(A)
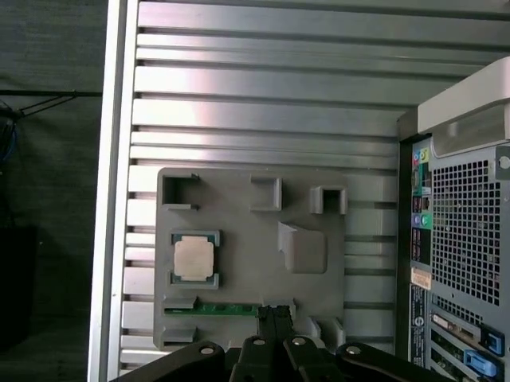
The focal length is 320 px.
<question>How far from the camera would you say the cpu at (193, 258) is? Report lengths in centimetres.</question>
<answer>Roughly 34.8 cm from the viewpoint.</answer>
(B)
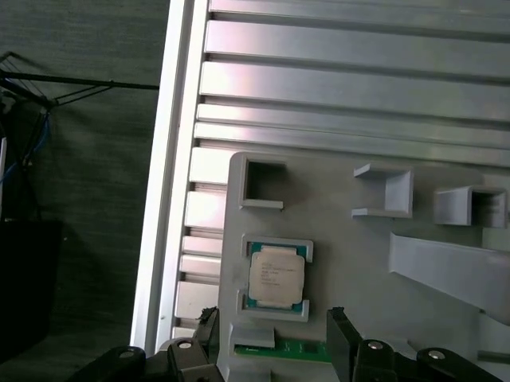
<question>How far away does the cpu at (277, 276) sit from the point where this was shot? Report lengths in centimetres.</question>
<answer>About 25.2 cm from the camera.</answer>
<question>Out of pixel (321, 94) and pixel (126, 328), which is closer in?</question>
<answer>The nearer one is pixel (321, 94).</answer>
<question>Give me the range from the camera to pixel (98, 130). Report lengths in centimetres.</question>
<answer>Roughly 116.5 cm.</answer>
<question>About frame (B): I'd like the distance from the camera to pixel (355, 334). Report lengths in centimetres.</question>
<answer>Estimated at 12.1 cm.</answer>
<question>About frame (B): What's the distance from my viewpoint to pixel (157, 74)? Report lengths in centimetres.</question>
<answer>The camera is 116.9 cm from pixel (157, 74).</answer>
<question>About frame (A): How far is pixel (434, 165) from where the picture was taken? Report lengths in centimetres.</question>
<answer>About 31.5 cm.</answer>
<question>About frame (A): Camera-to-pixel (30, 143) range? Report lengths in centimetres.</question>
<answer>It's roughly 121.4 cm from the lens.</answer>
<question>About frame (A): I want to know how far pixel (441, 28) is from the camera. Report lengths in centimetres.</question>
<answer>Somewhere near 38.4 cm.</answer>
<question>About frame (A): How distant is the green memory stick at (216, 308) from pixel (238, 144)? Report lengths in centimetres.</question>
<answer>That's roughly 18.9 cm.</answer>
